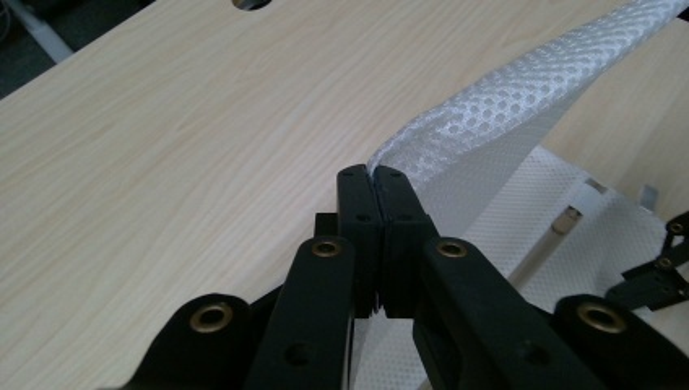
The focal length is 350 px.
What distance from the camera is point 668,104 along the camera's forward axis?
1.033ft

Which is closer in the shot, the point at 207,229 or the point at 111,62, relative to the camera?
the point at 207,229

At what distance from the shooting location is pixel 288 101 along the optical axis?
13.12 inches

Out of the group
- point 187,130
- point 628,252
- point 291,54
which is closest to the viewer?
point 628,252

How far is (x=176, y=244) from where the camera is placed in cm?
27.7

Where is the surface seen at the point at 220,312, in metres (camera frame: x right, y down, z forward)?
(-0.023, 0.021, 0.064)

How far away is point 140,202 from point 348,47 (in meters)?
0.244

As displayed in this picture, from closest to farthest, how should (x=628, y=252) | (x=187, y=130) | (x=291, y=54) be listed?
1. (x=628, y=252)
2. (x=187, y=130)
3. (x=291, y=54)

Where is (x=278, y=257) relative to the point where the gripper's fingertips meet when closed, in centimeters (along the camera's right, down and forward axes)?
(-6.0, 4.6, 15.8)

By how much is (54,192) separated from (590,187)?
449 millimetres

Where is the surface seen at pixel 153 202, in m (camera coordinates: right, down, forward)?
(-0.160, 0.006, 0.294)

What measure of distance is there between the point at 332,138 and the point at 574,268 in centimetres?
21.4

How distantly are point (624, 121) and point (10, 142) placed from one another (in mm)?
560

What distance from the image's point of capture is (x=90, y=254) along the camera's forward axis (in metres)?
0.276

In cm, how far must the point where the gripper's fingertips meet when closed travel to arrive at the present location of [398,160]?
2.1

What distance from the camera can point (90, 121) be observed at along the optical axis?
334 millimetres

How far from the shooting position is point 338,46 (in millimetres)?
362

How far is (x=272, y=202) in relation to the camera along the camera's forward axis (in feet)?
0.949

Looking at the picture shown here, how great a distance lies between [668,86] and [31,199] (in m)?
0.577

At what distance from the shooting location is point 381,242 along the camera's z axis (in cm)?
8.5

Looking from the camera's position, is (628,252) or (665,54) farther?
(665,54)

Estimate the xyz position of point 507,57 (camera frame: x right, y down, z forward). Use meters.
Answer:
(0.161, -0.136, 0.347)

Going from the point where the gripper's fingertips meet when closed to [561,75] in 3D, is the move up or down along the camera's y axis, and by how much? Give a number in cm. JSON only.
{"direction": "up", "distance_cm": 4.8}

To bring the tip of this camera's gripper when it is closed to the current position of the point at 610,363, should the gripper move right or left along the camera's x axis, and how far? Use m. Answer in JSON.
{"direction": "right", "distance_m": 0.029}

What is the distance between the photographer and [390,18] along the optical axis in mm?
377

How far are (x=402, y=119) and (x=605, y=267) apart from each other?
0.195 meters

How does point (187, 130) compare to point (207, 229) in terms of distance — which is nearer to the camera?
point (207, 229)
